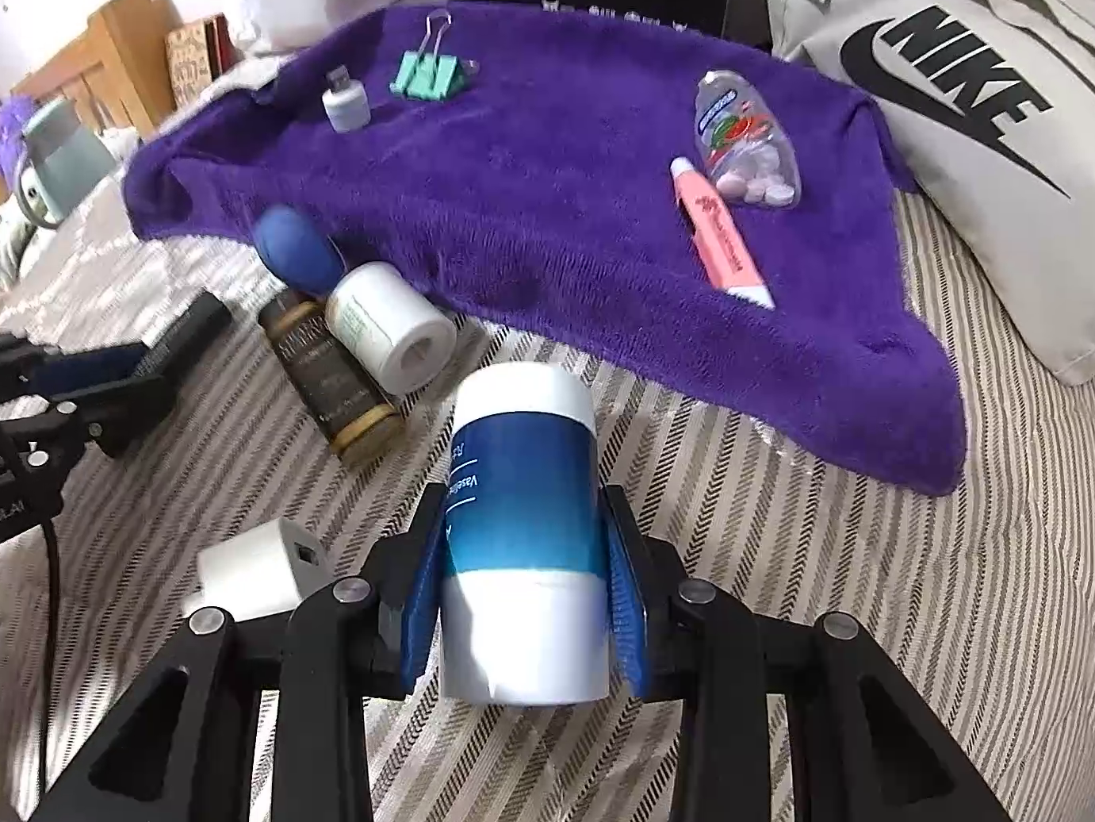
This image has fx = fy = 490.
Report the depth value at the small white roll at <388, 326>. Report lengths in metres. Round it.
Approx. 0.13 metres

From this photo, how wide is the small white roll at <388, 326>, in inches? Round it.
Approx. 1 inch

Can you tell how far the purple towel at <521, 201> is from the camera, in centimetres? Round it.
Approx. 19 centimetres

